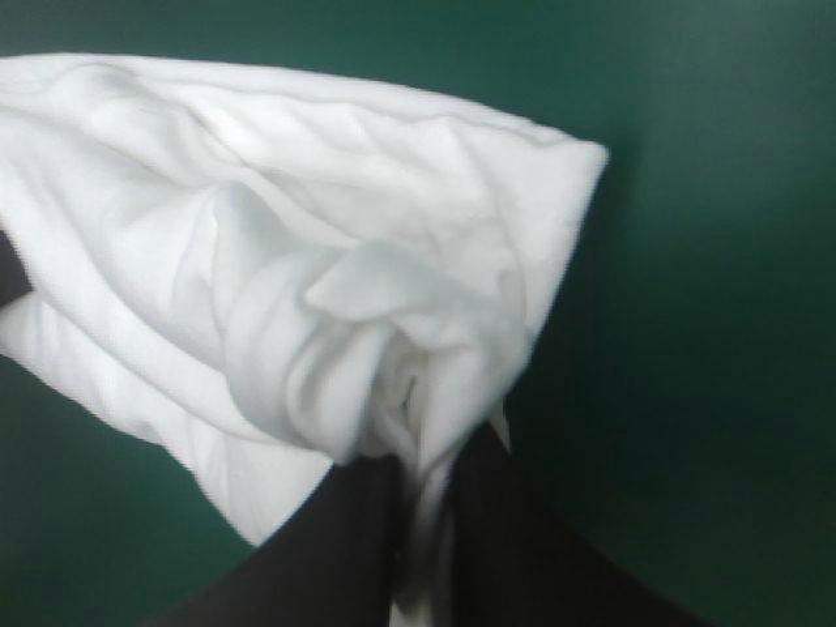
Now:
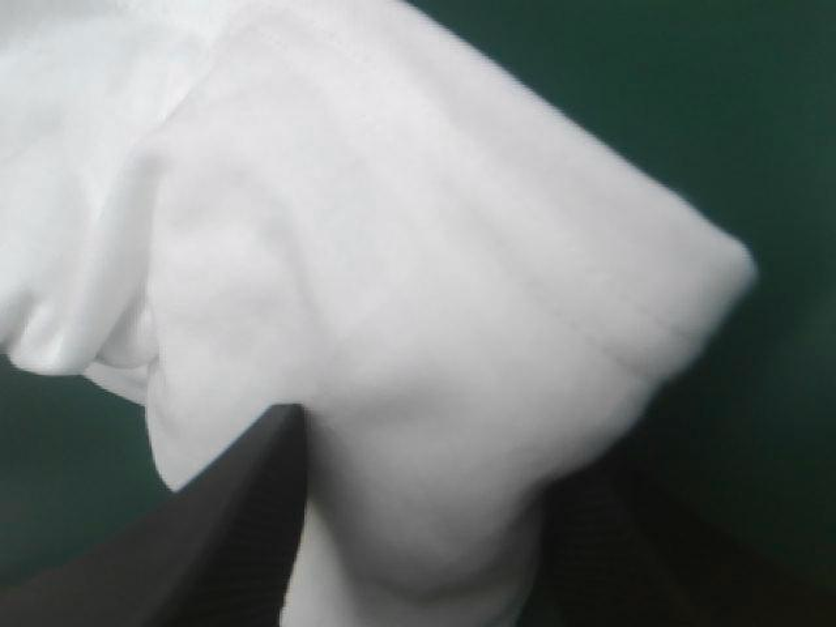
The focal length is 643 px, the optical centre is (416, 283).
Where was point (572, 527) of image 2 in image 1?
on the gripper
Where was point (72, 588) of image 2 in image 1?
on the gripper
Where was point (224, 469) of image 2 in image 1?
on the gripper
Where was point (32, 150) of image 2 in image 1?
out of view
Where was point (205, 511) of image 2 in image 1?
on the gripper
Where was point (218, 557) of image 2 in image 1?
on the gripper
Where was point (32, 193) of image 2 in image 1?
out of view
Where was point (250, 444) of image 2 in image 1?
on the gripper
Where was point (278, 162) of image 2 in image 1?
out of view
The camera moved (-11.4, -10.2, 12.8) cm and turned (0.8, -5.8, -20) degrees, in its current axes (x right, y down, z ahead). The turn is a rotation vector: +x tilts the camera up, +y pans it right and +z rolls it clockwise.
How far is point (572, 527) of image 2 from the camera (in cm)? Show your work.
Same point in image 1: it moves with the camera, so can't triangulate
Depth: about 10.1 cm
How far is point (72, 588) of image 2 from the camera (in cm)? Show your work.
Same point in image 1: it moves with the camera, so can't triangulate
Depth: about 6.4 cm
